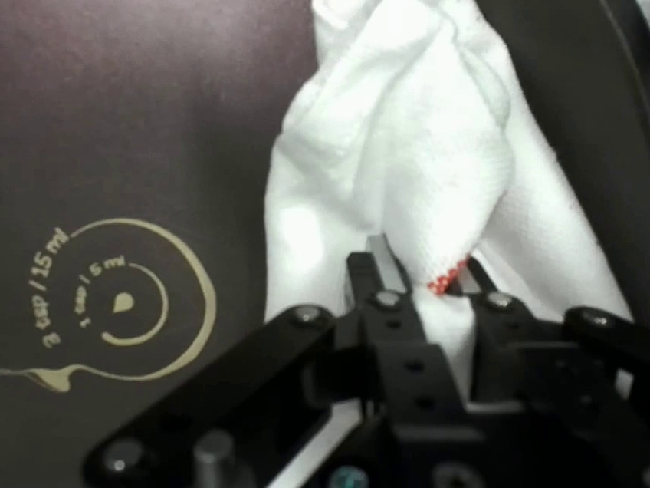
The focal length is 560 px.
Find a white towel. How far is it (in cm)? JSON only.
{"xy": [414, 156], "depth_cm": 14.2}
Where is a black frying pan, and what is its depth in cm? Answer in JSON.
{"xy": [60, 74], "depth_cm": 17.3}
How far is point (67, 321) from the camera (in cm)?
19.1
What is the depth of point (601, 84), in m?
0.133
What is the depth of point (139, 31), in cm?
17.1
